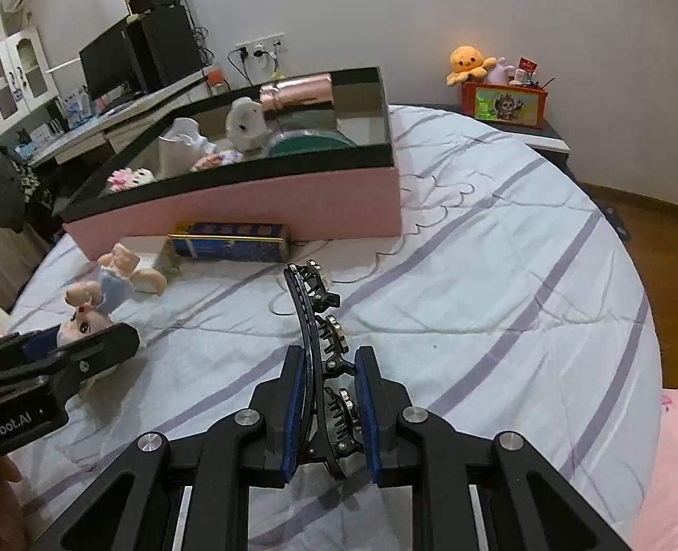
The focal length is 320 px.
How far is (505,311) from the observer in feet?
0.457

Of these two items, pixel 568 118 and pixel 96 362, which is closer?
pixel 96 362

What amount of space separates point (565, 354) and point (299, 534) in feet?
0.438

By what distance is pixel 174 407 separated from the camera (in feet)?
0.427

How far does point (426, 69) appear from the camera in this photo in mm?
1108

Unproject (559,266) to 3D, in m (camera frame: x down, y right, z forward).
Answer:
(-0.005, 0.125, 0.151)

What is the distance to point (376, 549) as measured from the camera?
8.0 cm

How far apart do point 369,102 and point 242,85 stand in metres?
1.296

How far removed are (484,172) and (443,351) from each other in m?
0.159

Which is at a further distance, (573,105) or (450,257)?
(573,105)

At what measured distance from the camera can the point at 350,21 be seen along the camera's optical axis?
3.314ft

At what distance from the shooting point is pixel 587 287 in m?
0.137

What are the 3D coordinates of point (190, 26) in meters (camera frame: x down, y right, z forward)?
(-1.145, -0.665, 1.014)

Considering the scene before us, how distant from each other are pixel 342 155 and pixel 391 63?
1290 mm

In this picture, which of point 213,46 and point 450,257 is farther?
point 213,46

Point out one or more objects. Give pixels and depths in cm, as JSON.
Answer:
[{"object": "hair clip", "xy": [321, 336], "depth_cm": 12.4}]

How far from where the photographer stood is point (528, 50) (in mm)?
901

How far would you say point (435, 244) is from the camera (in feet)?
0.584
